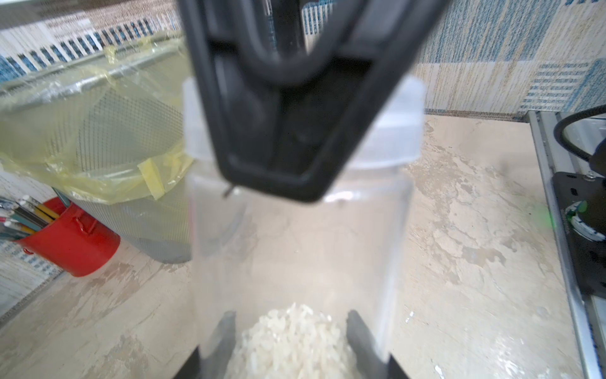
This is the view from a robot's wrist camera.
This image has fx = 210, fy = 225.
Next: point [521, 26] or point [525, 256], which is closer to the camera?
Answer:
point [525, 256]
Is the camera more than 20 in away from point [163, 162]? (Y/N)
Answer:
N
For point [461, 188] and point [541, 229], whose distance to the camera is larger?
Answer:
point [461, 188]
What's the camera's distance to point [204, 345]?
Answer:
about 2.8 in
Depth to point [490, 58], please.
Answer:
about 18.5 in
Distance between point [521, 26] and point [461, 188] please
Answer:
about 13.6 in
